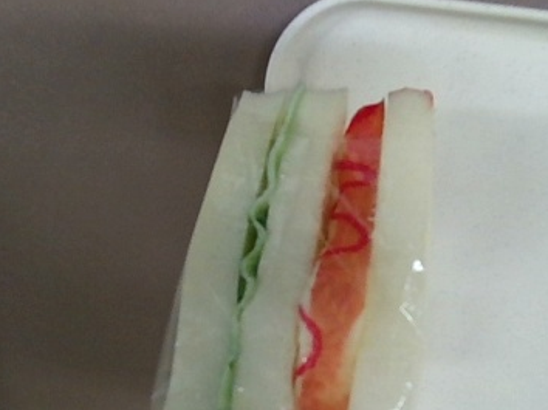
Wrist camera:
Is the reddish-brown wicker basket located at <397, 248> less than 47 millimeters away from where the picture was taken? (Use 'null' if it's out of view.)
null
Find a sandwich. Give the pixel, then the depth in millimeters. (Use 'null' if it's out of view.)
<304, 342>, 110 millimeters
